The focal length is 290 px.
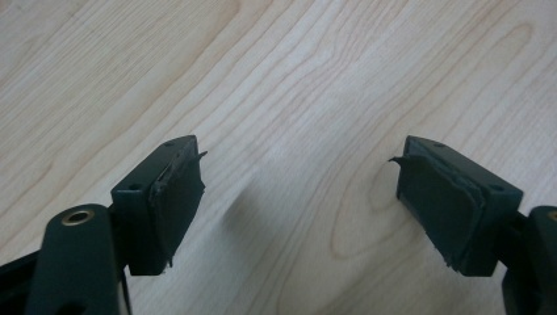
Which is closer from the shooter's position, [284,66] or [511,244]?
[511,244]

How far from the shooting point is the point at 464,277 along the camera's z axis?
100 millimetres

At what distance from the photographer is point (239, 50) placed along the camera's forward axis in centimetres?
15.0

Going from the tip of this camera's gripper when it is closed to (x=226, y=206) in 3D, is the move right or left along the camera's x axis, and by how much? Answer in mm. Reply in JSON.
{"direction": "left", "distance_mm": 32}

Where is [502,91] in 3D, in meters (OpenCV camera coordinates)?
(0.095, -0.028, 0.120)

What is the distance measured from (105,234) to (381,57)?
131 millimetres

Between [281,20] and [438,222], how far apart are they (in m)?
0.12

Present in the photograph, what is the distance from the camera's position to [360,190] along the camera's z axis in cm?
11.6

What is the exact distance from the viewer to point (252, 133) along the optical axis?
0.13 m

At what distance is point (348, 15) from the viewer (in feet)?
0.48

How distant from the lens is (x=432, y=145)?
87 millimetres

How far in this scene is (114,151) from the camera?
0.14 m

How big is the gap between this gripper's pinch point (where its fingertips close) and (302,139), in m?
0.02

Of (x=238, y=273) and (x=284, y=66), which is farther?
(x=284, y=66)

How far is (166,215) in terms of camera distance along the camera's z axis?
77 mm

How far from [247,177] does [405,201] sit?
0.07 meters

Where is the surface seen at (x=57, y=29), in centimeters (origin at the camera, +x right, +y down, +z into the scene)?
(-14.1, -8.2, 18.0)

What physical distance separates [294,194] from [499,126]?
0.09 meters

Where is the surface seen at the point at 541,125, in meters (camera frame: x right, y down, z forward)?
(0.105, -0.013, 0.113)

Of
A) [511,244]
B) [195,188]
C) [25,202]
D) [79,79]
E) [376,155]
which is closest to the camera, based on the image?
[511,244]

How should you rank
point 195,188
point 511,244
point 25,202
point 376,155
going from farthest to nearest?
point 25,202 → point 376,155 → point 195,188 → point 511,244

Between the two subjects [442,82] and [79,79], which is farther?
[79,79]

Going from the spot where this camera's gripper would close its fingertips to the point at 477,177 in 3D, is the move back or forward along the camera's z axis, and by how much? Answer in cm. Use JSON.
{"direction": "back", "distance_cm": 4.2}

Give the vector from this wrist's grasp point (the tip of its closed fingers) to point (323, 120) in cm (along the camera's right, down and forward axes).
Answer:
(1.1, -1.9, 1.8)

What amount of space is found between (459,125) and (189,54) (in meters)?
0.14

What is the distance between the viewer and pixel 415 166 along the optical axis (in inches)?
3.51

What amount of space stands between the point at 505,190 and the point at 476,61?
88mm
